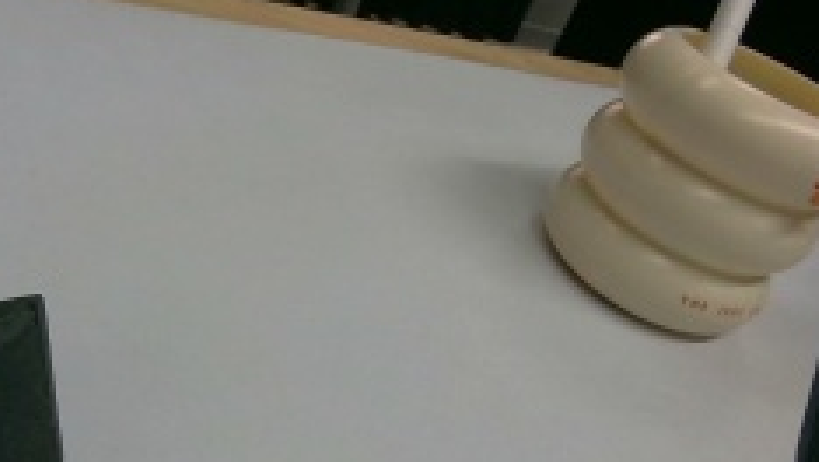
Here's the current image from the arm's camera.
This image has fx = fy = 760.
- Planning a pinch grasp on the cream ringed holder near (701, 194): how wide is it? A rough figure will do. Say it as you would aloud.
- ten centimetres
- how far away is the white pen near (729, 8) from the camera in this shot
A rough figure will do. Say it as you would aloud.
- twenty-nine centimetres
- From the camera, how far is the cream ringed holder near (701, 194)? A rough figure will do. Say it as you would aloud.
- twenty-eight centimetres
